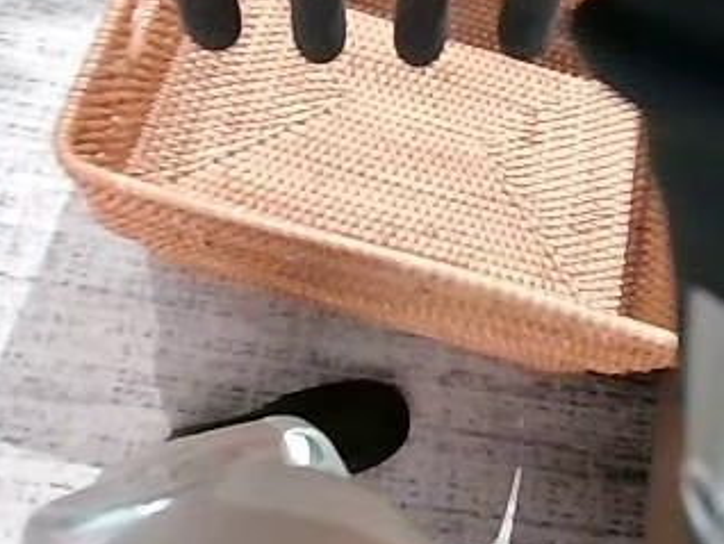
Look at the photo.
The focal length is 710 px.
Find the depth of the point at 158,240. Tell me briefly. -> 49.4 centimetres from the camera.
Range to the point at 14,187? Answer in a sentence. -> I'd say 64.3 centimetres.
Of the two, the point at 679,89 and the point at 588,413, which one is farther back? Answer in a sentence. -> The point at 588,413, it's more distant.
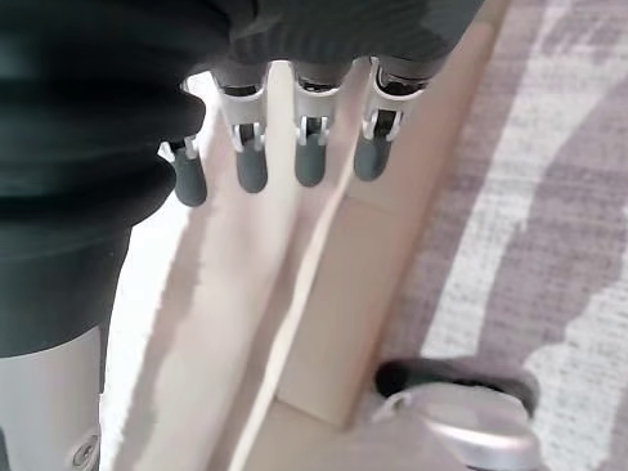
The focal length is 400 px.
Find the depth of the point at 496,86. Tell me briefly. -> 70.4 centimetres from the camera.
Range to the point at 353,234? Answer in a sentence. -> I'd say 43.8 centimetres.
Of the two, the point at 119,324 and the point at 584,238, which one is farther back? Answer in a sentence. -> The point at 584,238, it's more distant.
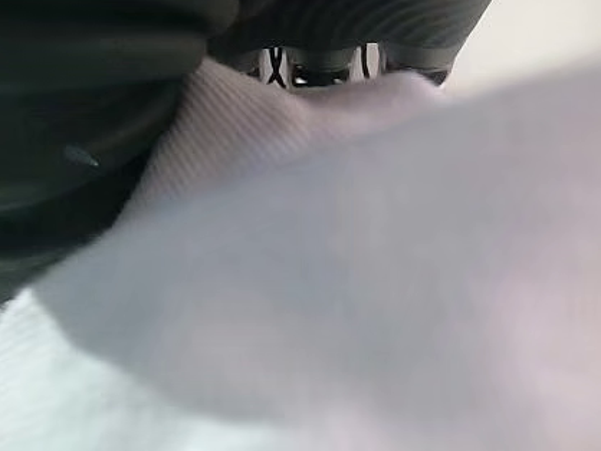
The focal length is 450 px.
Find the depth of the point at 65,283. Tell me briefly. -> 7.3 centimetres from the camera.
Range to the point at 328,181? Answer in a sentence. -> I'd say 6.9 centimetres.
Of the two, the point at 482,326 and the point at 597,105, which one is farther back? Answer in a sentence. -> The point at 597,105, it's more distant.
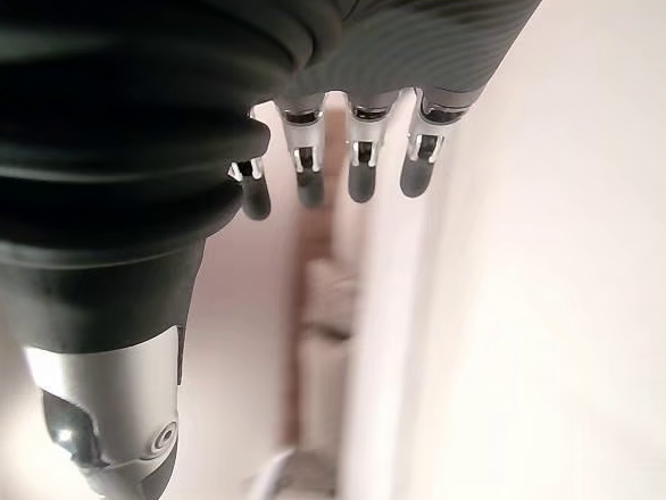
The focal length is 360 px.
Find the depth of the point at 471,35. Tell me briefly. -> 7.3 centimetres from the camera.
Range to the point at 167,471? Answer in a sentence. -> I'd say 7.8 centimetres.
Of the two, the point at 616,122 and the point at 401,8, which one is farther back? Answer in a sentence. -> The point at 616,122, it's more distant.
